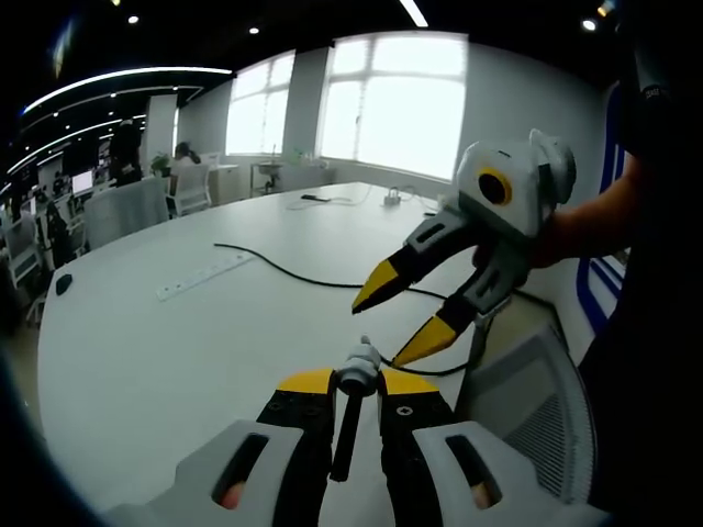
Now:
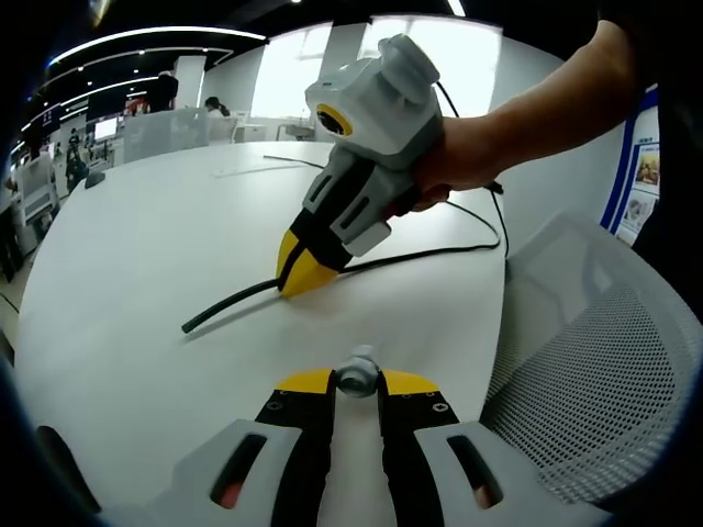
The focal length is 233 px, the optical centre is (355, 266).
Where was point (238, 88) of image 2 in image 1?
[211, 126]
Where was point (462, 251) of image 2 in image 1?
hidden
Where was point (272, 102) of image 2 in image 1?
[245, 137]
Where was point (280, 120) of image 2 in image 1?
[253, 157]
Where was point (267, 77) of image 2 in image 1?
[237, 113]
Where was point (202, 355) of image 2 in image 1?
out of view
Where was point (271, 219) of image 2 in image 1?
[203, 390]
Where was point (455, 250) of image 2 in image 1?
hidden
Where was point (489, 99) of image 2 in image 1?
[461, 112]
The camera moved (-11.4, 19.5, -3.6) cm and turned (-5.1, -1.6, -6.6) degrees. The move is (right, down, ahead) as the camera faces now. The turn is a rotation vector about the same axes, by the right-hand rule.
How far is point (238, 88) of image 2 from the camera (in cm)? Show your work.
Same point in image 1: (211, 126)
Lens distortion: too large to triangulate
Depth by eye ≈ 381.1 cm
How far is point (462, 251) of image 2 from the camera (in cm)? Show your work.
Same point in image 1: hidden, so can't triangulate
Depth by eye ≈ 35.0 cm
